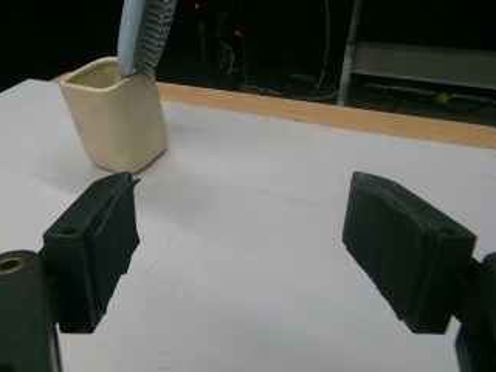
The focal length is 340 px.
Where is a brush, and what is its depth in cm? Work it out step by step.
Location: (146, 19)
Endpoints: (120, 34), (164, 42)
Apparent size = sqrt((164 - 120)^2 + (42 - 34)^2) = 45 px
Physical size ≈ 4.1 cm
Distance = focal length * physical size / apparent size = 340 * 4.1 / 45 = 31.0 cm
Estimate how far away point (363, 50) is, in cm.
150.8
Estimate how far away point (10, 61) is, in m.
1.249
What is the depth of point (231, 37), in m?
1.996
